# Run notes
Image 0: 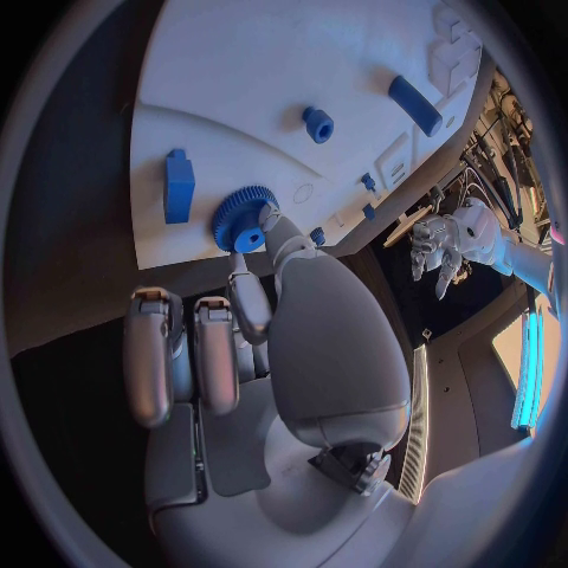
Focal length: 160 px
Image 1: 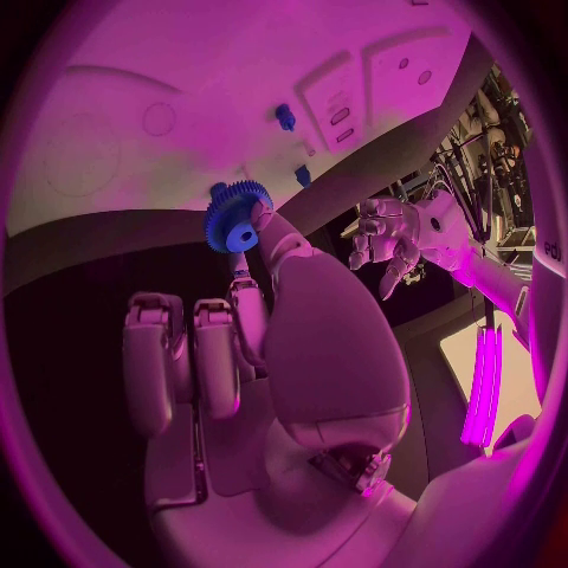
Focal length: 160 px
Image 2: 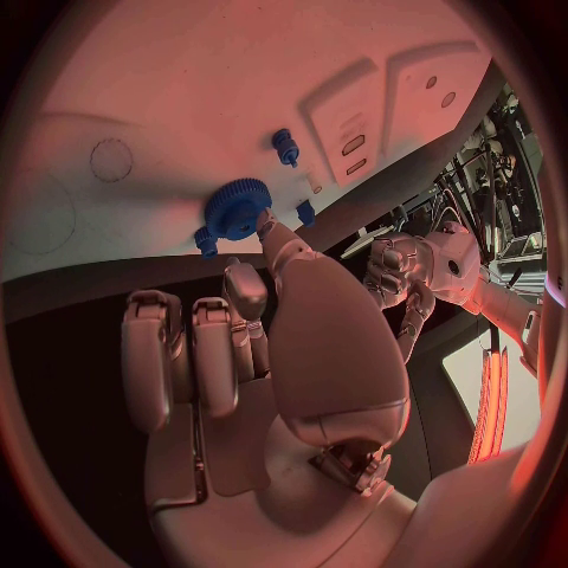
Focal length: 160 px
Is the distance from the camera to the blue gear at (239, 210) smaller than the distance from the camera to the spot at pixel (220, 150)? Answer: no
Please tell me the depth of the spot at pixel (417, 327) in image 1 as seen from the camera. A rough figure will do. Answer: 2174 mm
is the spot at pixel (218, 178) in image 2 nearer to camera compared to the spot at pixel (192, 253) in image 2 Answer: yes
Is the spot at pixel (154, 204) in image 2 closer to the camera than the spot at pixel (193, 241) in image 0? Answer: yes
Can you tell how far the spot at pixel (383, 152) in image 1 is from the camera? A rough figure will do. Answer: 242 mm
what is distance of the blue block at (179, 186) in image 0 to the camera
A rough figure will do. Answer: 55 mm
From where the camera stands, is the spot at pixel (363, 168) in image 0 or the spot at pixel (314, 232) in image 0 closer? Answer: the spot at pixel (363, 168) in image 0
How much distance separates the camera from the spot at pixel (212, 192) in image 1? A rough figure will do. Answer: 164 mm
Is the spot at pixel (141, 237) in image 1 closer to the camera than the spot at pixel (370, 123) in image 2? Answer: no
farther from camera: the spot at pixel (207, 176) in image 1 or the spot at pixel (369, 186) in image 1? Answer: the spot at pixel (369, 186) in image 1
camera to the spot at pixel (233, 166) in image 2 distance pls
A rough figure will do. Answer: 95 mm
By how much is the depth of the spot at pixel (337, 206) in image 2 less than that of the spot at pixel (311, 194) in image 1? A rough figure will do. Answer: 75 mm
